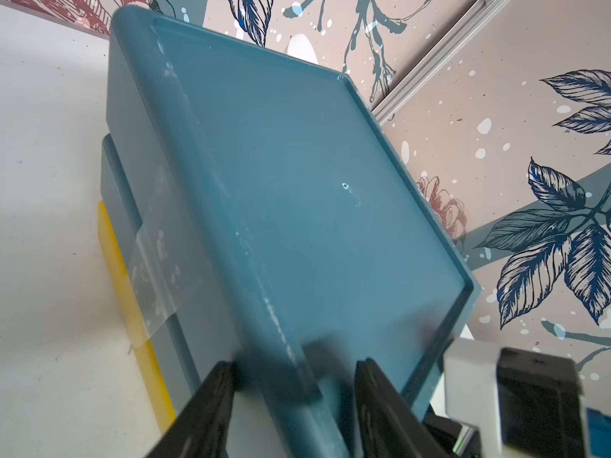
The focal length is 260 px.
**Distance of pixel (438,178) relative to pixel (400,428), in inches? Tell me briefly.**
Measured point to point, pixel (400,428) and pixel (438,178) are 31.5 in apart.

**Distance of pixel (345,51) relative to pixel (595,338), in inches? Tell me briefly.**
Measured point to point, pixel (595,338) and pixel (345,51) are 32.0 in apart.

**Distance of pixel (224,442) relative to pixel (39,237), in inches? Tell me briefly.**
Measured point to point, pixel (39,237) and pixel (224,442) are 10.8 in apart.

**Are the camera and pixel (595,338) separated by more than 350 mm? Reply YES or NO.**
YES

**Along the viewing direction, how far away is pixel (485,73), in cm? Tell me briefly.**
The distance between the lens and pixel (485,73) is 65.7 cm.

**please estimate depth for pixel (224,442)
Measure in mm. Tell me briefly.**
Seen from the camera, pixel (224,442) lies at a depth of 83 mm.

